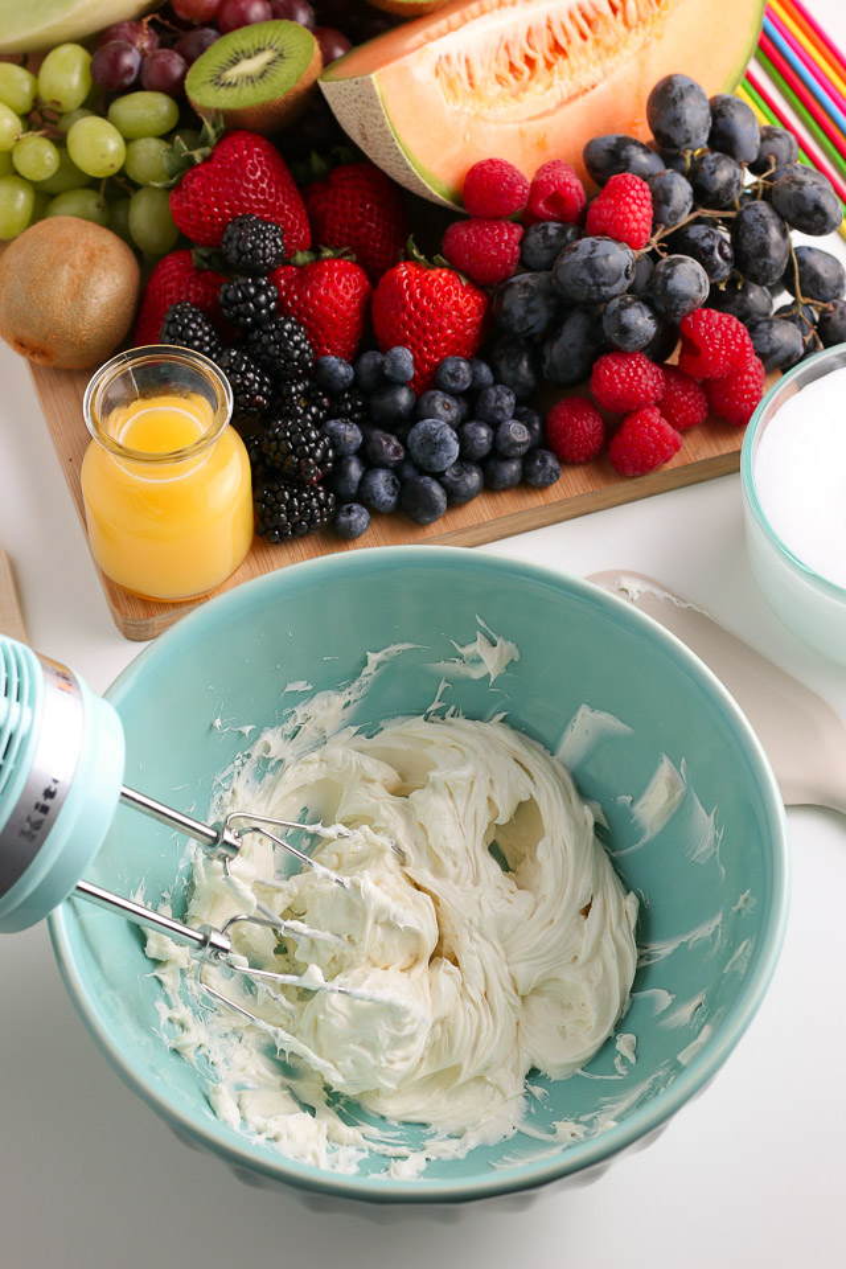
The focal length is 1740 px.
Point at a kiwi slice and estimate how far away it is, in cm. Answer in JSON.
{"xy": [255, 76], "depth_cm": 66.4}
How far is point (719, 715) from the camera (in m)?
0.518
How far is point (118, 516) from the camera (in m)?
0.601
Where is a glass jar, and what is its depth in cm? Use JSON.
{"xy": [164, 475], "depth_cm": 59.2}
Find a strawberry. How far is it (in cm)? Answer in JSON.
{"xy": [238, 191], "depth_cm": 65.0}
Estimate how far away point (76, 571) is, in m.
0.642
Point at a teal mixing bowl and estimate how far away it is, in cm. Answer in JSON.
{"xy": [542, 695], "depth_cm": 57.2}
